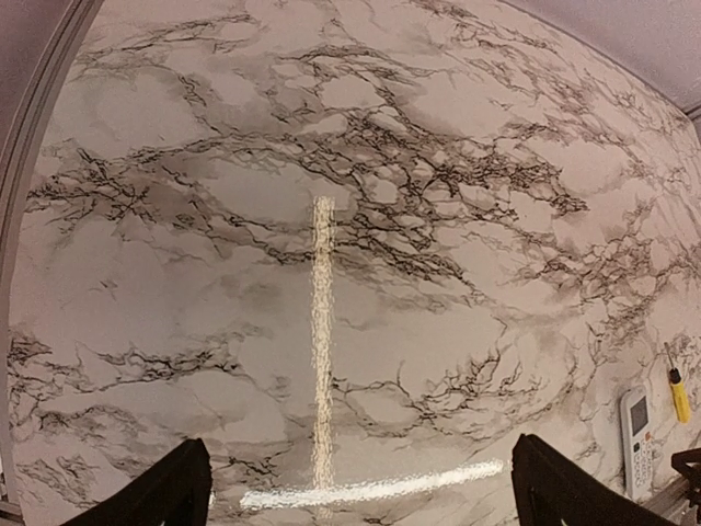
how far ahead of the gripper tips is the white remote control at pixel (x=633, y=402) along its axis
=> 16.4cm
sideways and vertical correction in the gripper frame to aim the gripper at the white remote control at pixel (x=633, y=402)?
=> Right: 30.2cm, then down: 17.3cm
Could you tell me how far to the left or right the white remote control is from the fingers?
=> Right: 30.2cm
